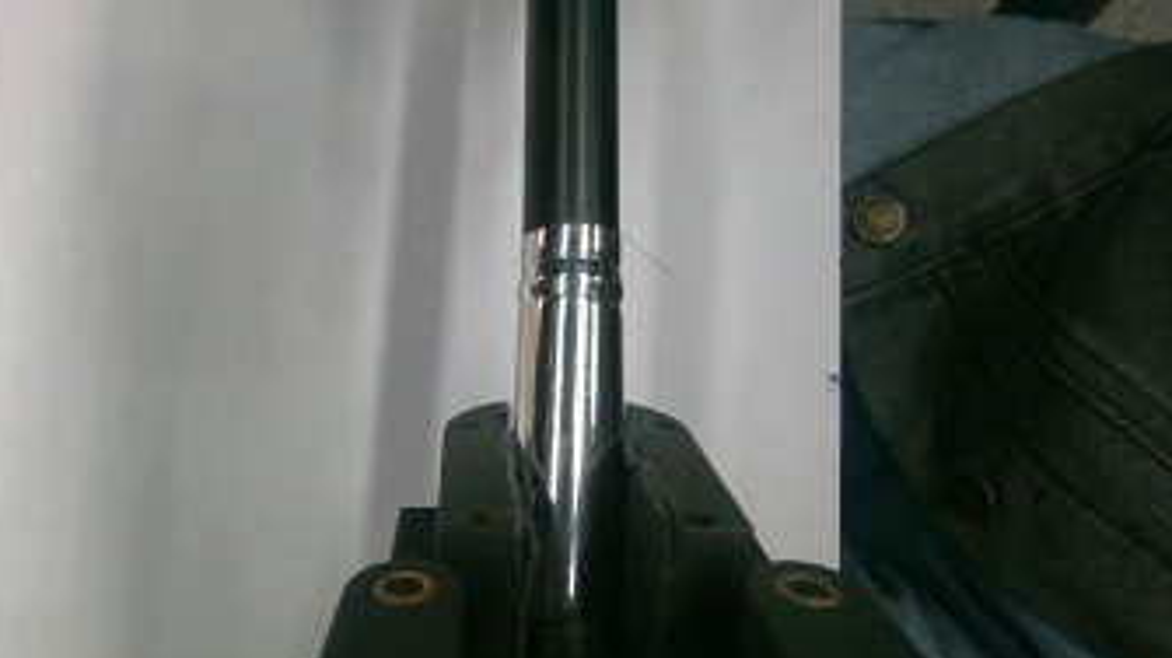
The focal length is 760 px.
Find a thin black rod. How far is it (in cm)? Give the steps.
Position in the image: (572, 117)
Endpoints: (526, 117), (613, 117)
Size in the image = 613 - 526 = 87 px
Physical size ≈ 1.2 cm
Depth = focal length * physical size / size in the image = 760 * 1.2 / 87 = 10.5 cm
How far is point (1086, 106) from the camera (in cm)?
24.8
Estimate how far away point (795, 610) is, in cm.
6.7
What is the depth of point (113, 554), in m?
0.16
